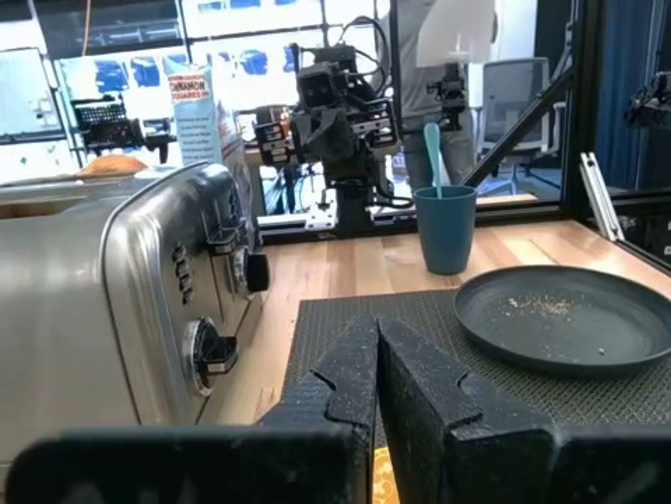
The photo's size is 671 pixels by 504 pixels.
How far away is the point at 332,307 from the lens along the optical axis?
0.529m

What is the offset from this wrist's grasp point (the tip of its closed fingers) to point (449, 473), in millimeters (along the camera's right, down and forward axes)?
(6, 8, -52)

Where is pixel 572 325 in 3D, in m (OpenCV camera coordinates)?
(0.229, 0.071, 0.436)

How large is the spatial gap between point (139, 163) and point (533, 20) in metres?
4.124

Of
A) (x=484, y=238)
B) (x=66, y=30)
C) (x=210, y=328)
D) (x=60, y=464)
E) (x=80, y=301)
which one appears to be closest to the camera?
(x=60, y=464)

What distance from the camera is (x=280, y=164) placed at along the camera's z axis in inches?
24.00

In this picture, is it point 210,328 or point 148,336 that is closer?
point 148,336

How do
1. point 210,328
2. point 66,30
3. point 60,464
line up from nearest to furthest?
1. point 60,464
2. point 210,328
3. point 66,30

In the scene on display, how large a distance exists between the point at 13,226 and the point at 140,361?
112 mm

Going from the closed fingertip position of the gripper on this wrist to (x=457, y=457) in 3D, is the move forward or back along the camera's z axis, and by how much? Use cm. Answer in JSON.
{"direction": "back", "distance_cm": 5.5}

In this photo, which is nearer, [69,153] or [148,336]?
[148,336]

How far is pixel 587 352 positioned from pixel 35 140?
183.68 inches

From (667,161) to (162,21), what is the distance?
395.5 centimetres

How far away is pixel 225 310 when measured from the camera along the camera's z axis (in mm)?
389

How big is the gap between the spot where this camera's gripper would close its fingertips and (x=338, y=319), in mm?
396

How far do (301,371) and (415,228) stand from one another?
16.08 inches

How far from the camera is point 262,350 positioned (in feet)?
1.496

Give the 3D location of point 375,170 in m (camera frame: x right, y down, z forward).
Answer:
(0.063, -0.129, 0.720)

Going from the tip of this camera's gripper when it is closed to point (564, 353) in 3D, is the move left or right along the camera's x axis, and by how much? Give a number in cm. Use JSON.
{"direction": "right", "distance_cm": 19.0}

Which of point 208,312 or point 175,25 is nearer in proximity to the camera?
point 208,312

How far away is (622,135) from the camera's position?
336.2 centimetres

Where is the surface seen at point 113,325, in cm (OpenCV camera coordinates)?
(-12.9, 4.3, 26.1)

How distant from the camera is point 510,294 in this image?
1.621 ft

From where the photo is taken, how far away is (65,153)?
13.052 feet

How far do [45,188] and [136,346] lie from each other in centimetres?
18.6

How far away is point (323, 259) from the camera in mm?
683

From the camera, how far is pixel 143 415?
27.9 cm
